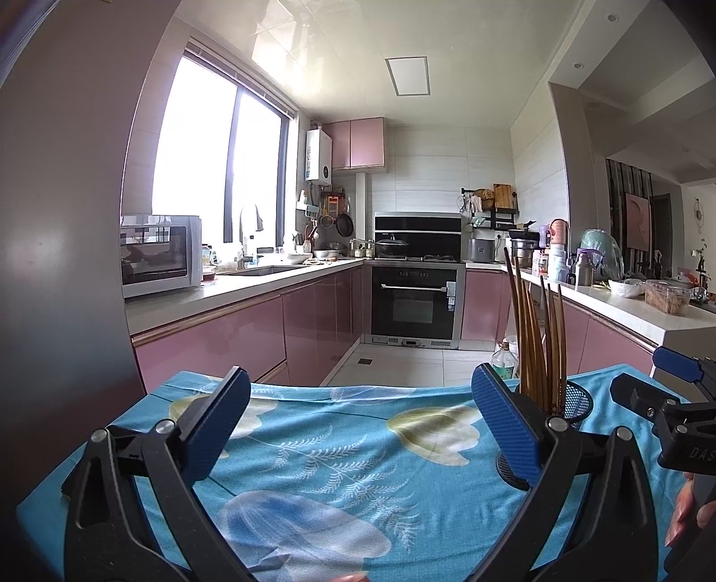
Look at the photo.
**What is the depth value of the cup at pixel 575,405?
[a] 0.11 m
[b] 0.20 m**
[b]

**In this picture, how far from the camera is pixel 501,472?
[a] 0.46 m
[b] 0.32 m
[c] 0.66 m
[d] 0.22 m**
[d]

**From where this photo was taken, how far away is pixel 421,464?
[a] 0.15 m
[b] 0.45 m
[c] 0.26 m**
[c]

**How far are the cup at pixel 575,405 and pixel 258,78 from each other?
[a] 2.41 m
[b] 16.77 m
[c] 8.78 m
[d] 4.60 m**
[a]

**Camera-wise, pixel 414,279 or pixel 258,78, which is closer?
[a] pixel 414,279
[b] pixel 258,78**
[b]

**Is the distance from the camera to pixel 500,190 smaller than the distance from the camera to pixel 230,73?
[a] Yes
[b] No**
[b]

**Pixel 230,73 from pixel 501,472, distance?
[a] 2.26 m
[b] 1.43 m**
[a]

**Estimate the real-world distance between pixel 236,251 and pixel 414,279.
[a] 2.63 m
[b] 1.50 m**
[b]

